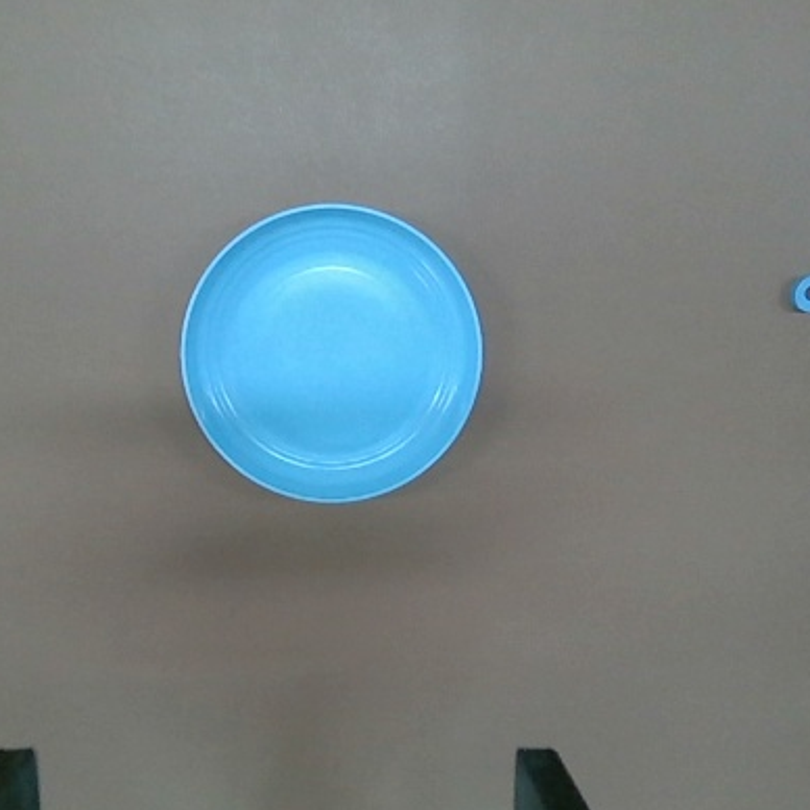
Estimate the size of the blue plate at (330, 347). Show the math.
Actual span ≈ 19.5 cm
Edges: (182, 353), (481, 353)
Span in pixels = 481 - 182 = 299 px
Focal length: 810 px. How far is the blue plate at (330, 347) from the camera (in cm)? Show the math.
Distance = focal length × actual span / span in pixels = 810 × 19.5 / 299 = 52.8 cm
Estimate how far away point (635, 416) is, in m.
0.571
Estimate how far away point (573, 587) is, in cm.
60.6
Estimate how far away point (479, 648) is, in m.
0.618
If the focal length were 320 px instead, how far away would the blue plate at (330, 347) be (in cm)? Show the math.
Distance = focal length × actual span / span in pixels = 320 × 19.5 / 299 = 20.9 cm
